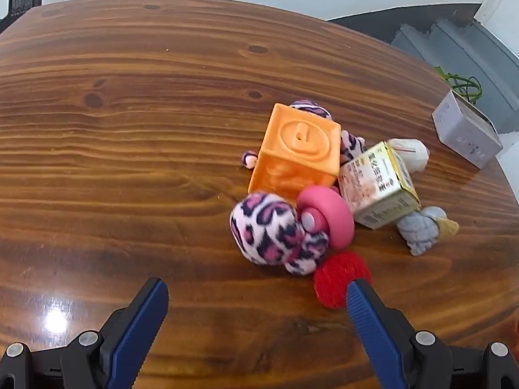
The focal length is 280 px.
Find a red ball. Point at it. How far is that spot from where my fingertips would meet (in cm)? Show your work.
Where the fingertips would meet: at (256, 279), depth ≈ 13.1 cm
Red ball: at (338, 277), depth ≈ 16.7 cm
Ahead = object depth - fingertip depth = 16.7 - 13.1 = 3.6 cm
Right of the fingertips ≈ 5.1 cm
Down from the fingertips ≈ 1.0 cm
Distance = √(ahead² + right² + down²) = √(3.6² + 5.1² + 1.0²) = 6.3 cm
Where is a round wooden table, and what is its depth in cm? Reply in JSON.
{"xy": [115, 158], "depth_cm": 21.2}
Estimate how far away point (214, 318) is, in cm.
16.9
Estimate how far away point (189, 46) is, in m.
0.320
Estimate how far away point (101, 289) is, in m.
0.160
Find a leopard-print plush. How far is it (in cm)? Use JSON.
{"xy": [265, 231], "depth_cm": 15.1}
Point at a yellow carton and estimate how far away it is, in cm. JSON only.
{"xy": [380, 184], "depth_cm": 19.2}
